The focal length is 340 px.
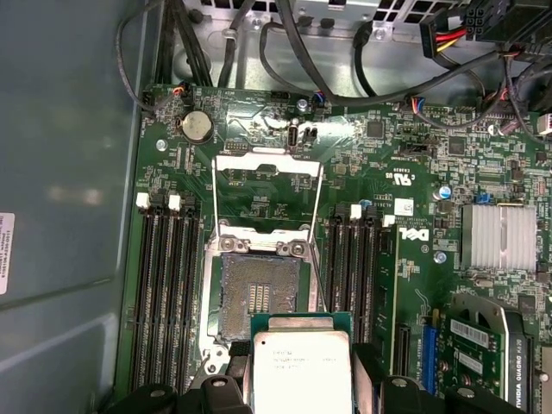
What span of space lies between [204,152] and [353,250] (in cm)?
12.0

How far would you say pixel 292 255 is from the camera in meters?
0.224

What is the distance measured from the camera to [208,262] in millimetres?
226

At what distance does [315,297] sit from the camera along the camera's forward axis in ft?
0.740

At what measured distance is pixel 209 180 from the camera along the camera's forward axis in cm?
23.2

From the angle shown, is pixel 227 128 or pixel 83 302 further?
pixel 227 128

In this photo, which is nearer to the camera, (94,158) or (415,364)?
(94,158)

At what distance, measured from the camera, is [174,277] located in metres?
0.225

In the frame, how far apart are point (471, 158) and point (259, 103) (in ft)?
0.501

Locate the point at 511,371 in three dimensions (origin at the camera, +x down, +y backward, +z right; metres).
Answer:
(0.074, -0.157, 0.109)

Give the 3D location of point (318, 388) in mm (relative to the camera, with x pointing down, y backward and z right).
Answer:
(73, -140, 18)

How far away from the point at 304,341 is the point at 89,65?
0.559ft

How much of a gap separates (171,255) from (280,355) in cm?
11.4

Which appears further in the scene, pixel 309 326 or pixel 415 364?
pixel 415 364

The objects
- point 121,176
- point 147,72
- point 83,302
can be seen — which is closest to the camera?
point 83,302

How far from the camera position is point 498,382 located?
15.6 centimetres

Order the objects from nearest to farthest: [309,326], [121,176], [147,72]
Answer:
[309,326]
[121,176]
[147,72]

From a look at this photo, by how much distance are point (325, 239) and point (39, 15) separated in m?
0.186

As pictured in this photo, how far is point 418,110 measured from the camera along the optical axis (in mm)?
219

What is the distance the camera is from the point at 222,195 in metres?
0.231

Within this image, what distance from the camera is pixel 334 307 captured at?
0.735 feet

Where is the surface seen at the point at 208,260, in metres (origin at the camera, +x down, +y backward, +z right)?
(0.033, -0.226, -0.045)

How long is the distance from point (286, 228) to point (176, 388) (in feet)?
0.413
